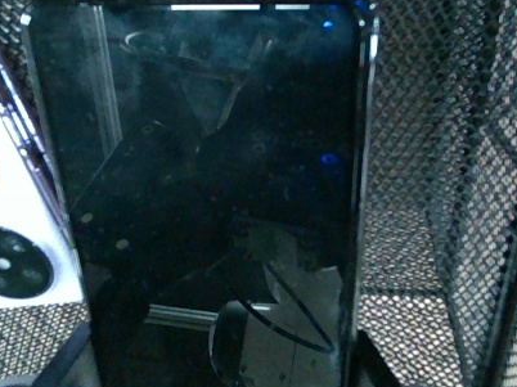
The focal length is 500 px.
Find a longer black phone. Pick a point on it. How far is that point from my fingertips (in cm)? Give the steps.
Where the fingertips would meet: pixel (228, 342), depth ≈ 16.4 cm
Longer black phone: pixel (205, 117), depth ≈ 10.9 cm
Ahead = object depth - fingertip depth = 10.9 - 16.4 = -5.5 cm
Right of the fingertips ≈ -0.2 cm
Down from the fingertips ≈ -6.9 cm
Total distance = sqrt(ahead^2 + right^2 + down^2) = sqrt((-5.5)^2 + (-0.2)^2 + (-6.9)^2) = 8.8 cm
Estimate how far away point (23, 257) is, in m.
0.150
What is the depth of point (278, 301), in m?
0.131
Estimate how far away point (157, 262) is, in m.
0.129
